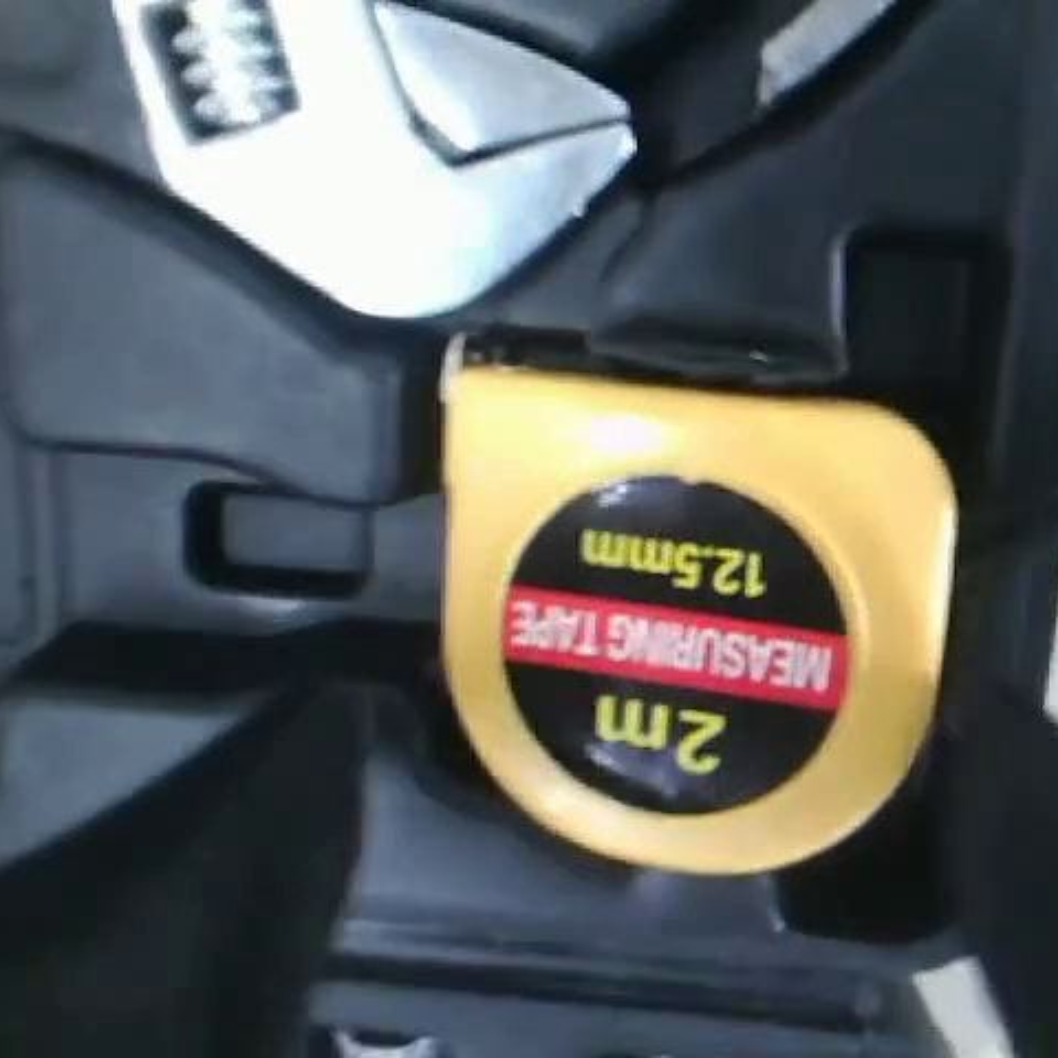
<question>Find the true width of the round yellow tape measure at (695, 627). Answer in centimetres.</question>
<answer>Approximately 5.8 cm.</answer>
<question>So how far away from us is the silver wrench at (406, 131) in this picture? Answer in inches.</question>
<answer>Approximately 4.8 in.</answer>
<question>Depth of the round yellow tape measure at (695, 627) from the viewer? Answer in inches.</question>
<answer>Approximately 5.0 in.</answer>
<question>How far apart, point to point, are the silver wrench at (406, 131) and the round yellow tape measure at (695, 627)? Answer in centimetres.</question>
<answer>Approximately 6.5 cm.</answer>
